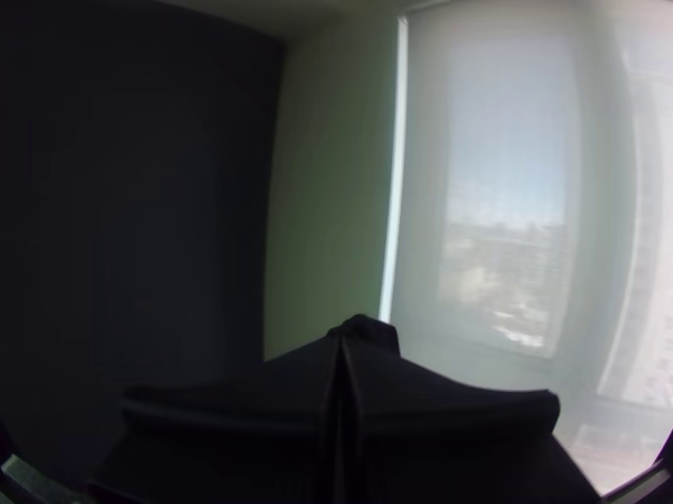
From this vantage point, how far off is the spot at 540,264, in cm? around 60.7 centimeters
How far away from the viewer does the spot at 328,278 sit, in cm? around 102.9 centimeters
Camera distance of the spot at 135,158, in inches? around 31.5 inches
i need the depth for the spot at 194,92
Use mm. around 895 millimeters
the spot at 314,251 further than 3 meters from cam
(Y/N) N
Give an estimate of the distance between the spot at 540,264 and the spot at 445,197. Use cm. around 28.4 centimeters
